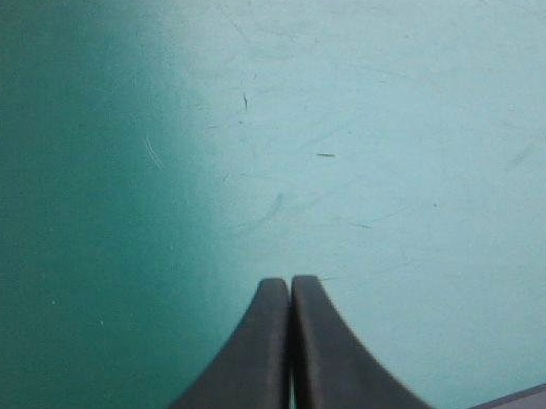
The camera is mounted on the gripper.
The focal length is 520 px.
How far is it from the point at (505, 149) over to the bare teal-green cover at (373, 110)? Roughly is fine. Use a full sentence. distance from the point at (505, 149) to the bare teal-green cover at (373, 110) is roughly 3 inches
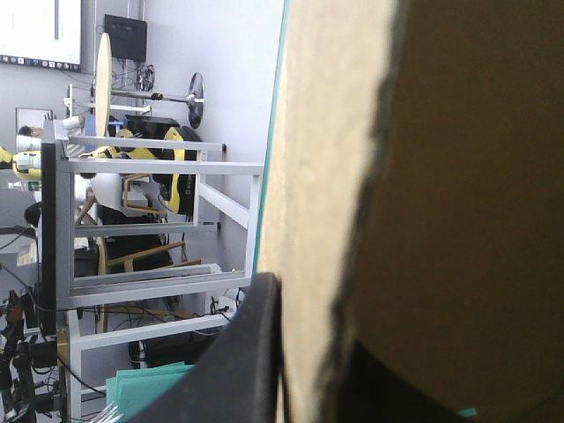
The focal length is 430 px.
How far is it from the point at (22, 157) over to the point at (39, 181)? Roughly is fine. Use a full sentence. distance from the point at (22, 157) to the point at (39, 181) is roughly 6 inches
